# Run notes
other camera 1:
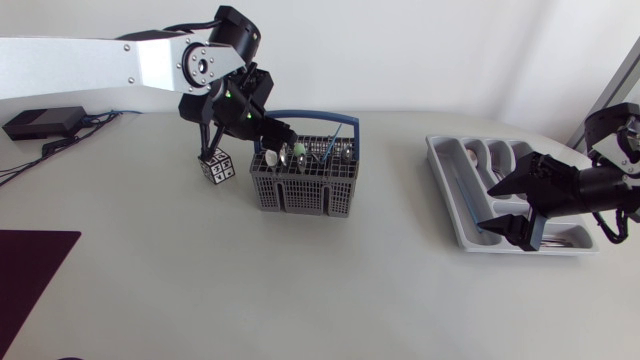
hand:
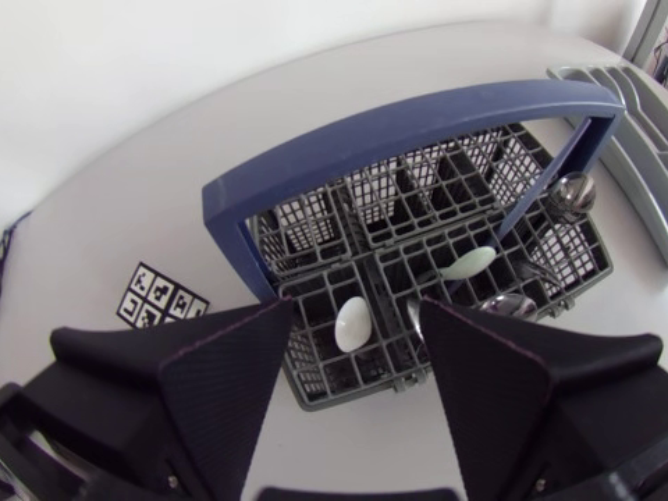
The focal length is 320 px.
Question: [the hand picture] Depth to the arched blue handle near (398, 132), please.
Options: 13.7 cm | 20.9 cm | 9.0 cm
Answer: 9.0 cm

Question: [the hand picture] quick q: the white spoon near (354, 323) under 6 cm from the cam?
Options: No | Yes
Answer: No

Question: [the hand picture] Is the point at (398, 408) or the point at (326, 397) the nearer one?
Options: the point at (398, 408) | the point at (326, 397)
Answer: the point at (326, 397)

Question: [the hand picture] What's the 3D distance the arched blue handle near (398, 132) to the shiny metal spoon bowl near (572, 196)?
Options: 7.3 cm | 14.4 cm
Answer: 14.4 cm

